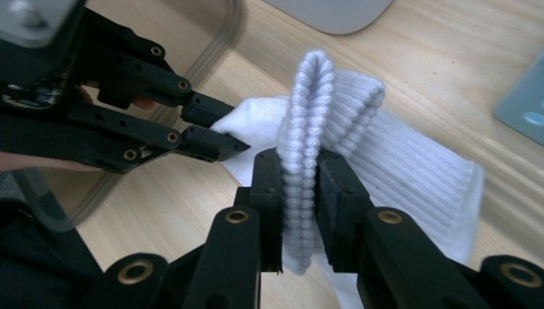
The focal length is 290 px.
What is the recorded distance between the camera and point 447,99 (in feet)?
0.520

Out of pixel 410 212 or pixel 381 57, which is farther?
pixel 381 57

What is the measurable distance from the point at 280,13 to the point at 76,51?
0.134 m

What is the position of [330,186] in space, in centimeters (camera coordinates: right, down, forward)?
(1.7, 0.9, 8.2)

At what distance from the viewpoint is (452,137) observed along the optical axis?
154 mm

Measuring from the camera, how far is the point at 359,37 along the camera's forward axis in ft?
0.597

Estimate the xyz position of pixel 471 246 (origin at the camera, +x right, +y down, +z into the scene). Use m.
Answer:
(0.092, 0.043, 0.131)

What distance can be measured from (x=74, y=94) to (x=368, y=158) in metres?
0.150

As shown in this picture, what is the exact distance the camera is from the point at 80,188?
0.732ft

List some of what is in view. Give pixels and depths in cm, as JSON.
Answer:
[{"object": "ribbed cuff", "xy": [308, 129], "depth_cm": 9.7}]

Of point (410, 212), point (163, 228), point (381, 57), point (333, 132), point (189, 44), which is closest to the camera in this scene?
point (333, 132)

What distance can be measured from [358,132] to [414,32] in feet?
0.299

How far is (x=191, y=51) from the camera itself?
8.70 inches

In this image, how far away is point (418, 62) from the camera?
168 mm

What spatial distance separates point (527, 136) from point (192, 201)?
0.633 ft

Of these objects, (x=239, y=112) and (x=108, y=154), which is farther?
(x=239, y=112)

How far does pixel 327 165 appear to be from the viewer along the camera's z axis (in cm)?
9.0

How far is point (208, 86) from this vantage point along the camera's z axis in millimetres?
210
